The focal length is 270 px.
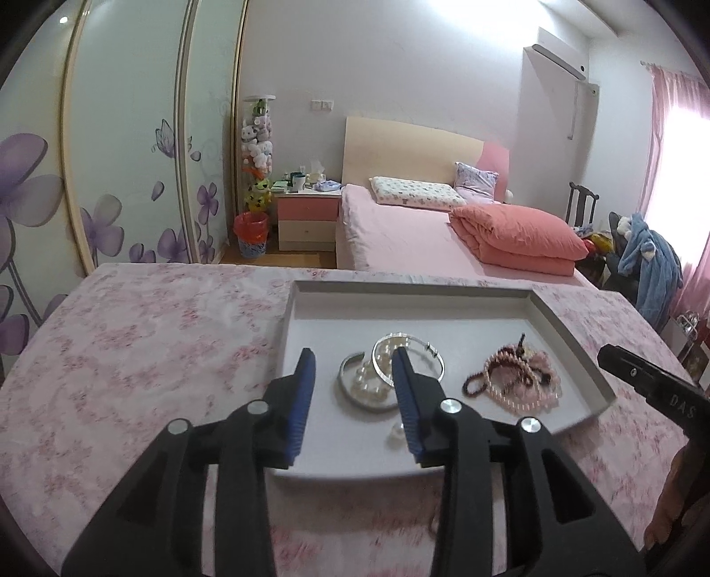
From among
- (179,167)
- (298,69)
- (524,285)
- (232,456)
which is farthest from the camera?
(298,69)

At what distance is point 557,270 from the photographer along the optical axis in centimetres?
116.3

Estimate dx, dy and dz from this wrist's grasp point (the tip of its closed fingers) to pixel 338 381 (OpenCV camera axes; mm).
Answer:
(-12, 42, 90)

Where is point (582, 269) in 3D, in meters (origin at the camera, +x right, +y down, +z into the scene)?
(2.131, -0.187, 1.869)

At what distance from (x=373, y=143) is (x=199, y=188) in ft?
4.26

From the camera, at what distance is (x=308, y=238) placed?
1.97 metres

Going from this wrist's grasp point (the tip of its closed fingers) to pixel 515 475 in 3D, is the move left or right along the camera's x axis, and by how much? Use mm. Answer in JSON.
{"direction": "right", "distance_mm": 43}

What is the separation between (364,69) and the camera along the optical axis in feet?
5.21

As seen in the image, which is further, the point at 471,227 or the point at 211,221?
the point at 211,221

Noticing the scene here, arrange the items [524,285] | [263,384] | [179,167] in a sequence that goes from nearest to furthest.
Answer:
[263,384], [524,285], [179,167]

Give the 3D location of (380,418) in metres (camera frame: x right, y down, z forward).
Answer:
(0.021, 0.102, 0.198)

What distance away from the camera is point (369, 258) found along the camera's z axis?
1.11 meters

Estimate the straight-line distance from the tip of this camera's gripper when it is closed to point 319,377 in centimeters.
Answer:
10.8

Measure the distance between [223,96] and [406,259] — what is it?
1.70m

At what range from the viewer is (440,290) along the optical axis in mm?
316

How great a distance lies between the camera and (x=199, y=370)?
214 mm

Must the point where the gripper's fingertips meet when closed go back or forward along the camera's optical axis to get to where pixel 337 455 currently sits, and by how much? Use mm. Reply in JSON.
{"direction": "forward", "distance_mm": 38}

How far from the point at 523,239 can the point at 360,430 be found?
4.044 feet

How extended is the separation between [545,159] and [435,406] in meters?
3.05

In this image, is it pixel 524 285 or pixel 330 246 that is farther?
pixel 330 246

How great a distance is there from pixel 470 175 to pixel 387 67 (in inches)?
43.95

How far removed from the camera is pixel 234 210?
79.61 inches

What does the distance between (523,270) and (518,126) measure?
67.56 inches

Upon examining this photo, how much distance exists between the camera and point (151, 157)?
0.85 m

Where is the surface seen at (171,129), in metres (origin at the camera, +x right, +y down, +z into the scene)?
(-0.899, -0.790, 0.949)

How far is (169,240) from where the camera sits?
113.9 cm

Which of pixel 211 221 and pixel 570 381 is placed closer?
pixel 570 381
